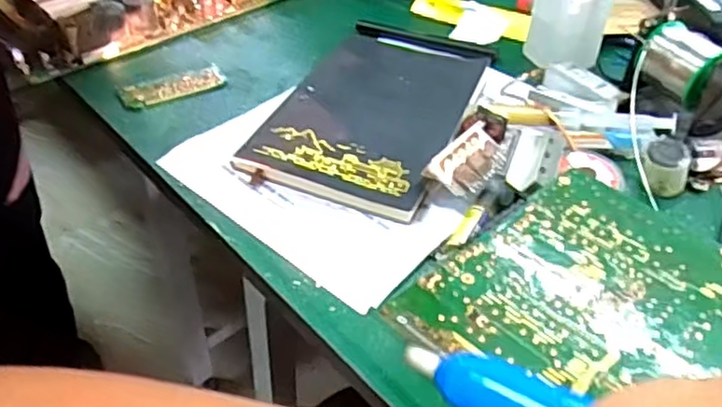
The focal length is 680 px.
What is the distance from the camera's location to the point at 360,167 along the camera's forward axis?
1.659 ft

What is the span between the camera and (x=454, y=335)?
1.191 ft

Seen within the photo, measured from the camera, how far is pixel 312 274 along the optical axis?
1.458 ft

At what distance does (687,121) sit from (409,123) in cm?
22.0

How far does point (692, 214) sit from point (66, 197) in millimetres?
1474

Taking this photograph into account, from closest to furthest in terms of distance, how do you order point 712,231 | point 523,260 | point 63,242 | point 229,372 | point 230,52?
point 523,260 < point 712,231 < point 230,52 < point 229,372 < point 63,242

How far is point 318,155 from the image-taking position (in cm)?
51.3

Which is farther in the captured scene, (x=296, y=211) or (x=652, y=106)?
(x=652, y=106)

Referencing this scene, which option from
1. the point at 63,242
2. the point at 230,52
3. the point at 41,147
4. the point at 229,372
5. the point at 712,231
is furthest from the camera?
the point at 41,147

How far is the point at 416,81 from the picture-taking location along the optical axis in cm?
59.3

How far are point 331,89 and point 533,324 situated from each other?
11.56 inches

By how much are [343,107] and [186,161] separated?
0.135m

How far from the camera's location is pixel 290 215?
48.6 centimetres

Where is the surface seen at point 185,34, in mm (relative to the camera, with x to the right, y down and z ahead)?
(-173, -167, 673)

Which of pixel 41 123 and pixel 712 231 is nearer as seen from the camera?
pixel 712 231

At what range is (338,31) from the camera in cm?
68.3

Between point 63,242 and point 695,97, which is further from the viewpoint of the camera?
point 63,242

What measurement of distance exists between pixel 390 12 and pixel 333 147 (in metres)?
0.258

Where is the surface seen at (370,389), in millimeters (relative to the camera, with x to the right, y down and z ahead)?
(6, 105, 386)

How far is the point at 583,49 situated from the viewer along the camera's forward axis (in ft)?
2.045

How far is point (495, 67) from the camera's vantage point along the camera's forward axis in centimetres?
64.1

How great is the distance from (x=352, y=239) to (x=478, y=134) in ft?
0.414

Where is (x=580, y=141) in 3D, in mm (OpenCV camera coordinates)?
(174, -49, 540)
